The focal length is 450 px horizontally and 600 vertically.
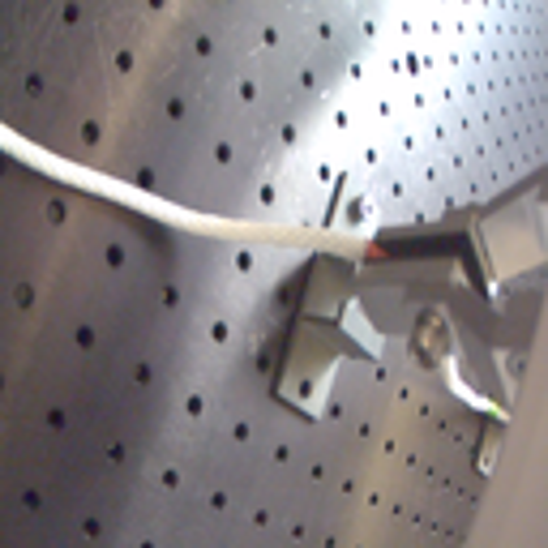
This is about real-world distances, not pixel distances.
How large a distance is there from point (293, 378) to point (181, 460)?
56mm

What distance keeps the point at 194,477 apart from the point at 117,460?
33mm

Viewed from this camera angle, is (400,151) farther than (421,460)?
No

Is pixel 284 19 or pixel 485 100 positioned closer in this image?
pixel 284 19

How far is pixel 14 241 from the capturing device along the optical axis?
0.132 metres

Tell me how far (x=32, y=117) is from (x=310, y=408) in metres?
0.147

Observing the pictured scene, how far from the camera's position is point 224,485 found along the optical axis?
18.2 cm

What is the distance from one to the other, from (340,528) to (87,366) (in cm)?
14.7

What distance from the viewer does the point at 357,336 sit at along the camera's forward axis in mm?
185

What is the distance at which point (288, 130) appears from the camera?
0.661ft

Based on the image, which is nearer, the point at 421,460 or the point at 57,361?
the point at 57,361

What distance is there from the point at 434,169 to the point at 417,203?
0.026m

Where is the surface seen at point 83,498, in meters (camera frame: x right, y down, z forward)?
(-0.071, 0.061, 0.146)

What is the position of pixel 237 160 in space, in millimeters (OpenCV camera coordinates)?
(-17, -36, 182)

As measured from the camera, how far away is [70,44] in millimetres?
140

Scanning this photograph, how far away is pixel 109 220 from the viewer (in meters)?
0.151

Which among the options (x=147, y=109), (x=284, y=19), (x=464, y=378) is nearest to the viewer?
(x=147, y=109)

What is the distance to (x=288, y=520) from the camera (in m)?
0.203

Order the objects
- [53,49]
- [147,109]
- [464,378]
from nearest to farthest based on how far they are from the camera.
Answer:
1. [53,49]
2. [147,109]
3. [464,378]

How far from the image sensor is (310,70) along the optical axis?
20.3cm

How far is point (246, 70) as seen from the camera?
0.183m

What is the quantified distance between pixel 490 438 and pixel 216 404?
0.772 feet

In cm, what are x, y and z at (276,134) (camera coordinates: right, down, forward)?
(-0.1, -4.7, 19.3)
